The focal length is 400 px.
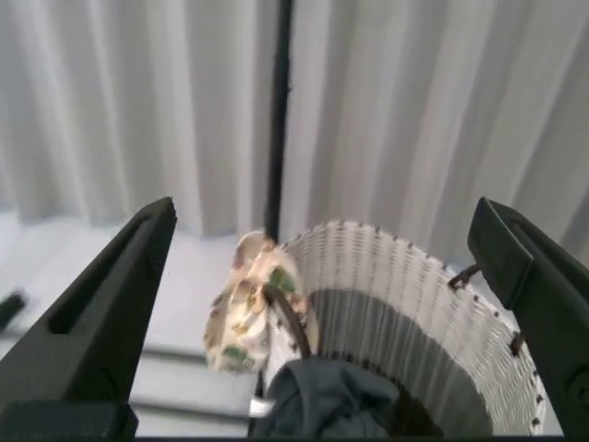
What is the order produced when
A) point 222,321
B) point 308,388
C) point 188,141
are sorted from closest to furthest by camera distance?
point 308,388 → point 222,321 → point 188,141

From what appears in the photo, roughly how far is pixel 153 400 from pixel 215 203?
0.685m

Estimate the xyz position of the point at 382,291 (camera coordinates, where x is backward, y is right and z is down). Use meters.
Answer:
(-0.784, 0.173, 0.139)

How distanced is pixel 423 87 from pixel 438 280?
66.3cm

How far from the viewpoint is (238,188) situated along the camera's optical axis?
53.04 inches

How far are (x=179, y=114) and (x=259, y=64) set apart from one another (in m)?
0.311

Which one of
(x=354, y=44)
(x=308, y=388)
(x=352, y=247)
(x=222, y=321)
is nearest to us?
(x=308, y=388)

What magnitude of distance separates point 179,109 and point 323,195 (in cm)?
52.5

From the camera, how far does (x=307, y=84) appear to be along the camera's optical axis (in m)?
1.120

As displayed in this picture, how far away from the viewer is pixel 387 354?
0.818 metres

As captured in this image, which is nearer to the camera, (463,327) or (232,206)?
(463,327)

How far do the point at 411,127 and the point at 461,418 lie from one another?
2.613 feet

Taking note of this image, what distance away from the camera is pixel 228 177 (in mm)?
1342

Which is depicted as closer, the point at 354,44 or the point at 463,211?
the point at 354,44

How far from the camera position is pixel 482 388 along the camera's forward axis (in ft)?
1.966

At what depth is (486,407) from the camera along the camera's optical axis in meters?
0.591

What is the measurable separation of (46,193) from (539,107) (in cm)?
164.2

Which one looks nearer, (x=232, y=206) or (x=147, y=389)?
(x=147, y=389)

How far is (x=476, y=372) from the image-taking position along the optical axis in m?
0.614

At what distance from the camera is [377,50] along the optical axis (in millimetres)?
1075

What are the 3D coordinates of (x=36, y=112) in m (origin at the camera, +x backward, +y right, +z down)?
(-1.305, -0.860, -0.362)

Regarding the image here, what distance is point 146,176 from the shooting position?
134.3cm

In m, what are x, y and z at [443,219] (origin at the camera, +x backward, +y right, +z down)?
(-1.293, 0.486, -0.006)
